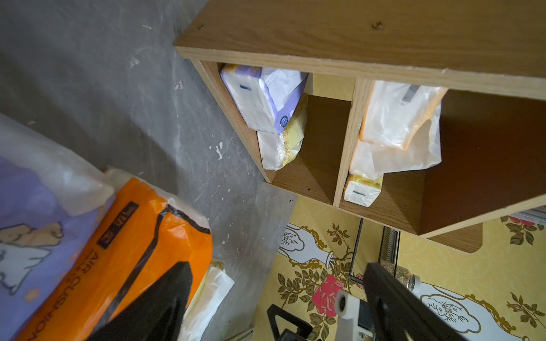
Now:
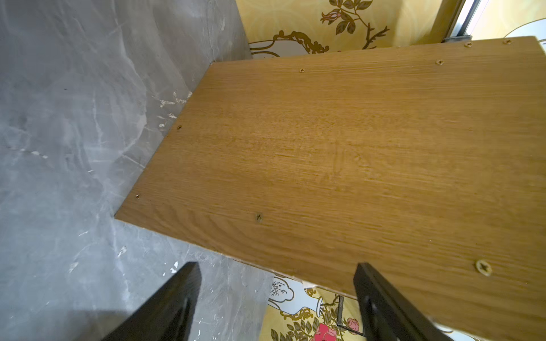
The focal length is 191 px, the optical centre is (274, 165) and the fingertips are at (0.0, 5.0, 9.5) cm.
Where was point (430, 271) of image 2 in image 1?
out of view
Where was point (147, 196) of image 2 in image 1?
[213, 25]
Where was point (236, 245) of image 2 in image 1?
[350, 50]
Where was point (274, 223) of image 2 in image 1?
[403, 28]
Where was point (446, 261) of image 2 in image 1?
out of view
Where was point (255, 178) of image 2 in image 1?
out of view
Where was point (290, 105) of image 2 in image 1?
out of view
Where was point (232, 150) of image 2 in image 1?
out of view
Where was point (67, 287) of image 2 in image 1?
[127, 85]
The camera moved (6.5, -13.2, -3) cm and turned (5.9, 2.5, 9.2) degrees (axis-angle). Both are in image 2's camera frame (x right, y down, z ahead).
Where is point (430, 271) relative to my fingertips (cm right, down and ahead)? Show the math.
In image 1: out of view, so can't triangulate
Estimated depth: about 12.5 cm
Right of the camera: about 10.2 cm
Down from the camera: about 6.5 cm
Offset = (right, down, depth) - fingertips = (10.2, 6.5, 12.5) - (0.0, 5.0, 9.5) = (10.2, 1.5, 3.0) cm
Between the fingers? no
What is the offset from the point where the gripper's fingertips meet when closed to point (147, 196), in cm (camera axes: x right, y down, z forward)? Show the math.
In image 1: (213, 25)
Lens distortion: small
Corrected for the turn = (213, 25) rotated by (-5.9, -2.5, -9.2) degrees = (189, 62)
Disparity in y = 62 - 196 = -134 px
Pixels from centre = 62 - 165 = -103 px
Depth = (focal length * move down - pixels from centre * move ahead) / disparity = (191 * (-13.2) - (-103) * (-3)) / (-134) = (-2521.2 - 309) / (-134) = -2830.2 / (-134) = 21.1 cm
Right of the camera: about -14.1 cm
Down from the camera: about 3.2 cm
Offset = (right, down, depth) - fingertips = (-14.1, 3.2, 21.1) - (0.0, 5.0, 9.5) = (-14.1, -1.8, 11.6) cm
Between the fingers? no
